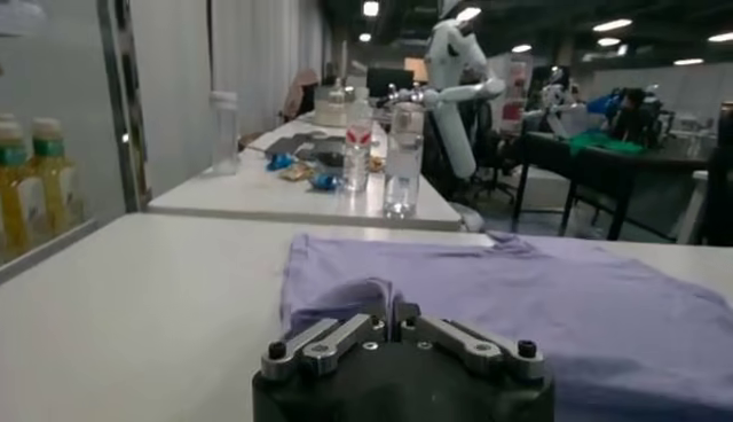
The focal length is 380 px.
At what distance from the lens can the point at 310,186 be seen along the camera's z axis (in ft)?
2.90

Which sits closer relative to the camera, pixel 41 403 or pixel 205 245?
pixel 41 403

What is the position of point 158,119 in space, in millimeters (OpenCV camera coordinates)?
(-1180, -549, 2125)

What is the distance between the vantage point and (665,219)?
2247 mm

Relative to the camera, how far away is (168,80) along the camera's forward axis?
2218 mm

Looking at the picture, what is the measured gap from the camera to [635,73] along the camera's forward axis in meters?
6.16

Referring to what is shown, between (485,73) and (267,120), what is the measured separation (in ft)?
10.82

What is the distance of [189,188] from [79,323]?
1.596 ft

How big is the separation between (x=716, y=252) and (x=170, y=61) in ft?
8.41

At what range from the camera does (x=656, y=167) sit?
6.800 ft

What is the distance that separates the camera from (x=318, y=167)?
1012mm

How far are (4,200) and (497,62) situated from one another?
550.2 centimetres

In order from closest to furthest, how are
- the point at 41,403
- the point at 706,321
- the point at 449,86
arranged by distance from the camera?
the point at 41,403 < the point at 706,321 < the point at 449,86

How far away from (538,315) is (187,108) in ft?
8.59

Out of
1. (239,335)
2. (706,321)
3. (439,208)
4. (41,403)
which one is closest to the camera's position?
(41,403)

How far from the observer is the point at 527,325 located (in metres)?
0.39

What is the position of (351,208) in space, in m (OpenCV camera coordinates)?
(-0.031, -0.017, 0.738)

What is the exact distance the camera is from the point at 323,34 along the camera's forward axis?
6.39 meters

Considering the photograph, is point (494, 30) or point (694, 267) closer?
point (694, 267)

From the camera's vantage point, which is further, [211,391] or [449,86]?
[449,86]

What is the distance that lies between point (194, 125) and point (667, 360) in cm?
282.2

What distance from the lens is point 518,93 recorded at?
519.5cm

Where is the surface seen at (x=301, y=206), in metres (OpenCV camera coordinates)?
(-0.125, -0.019, 0.724)
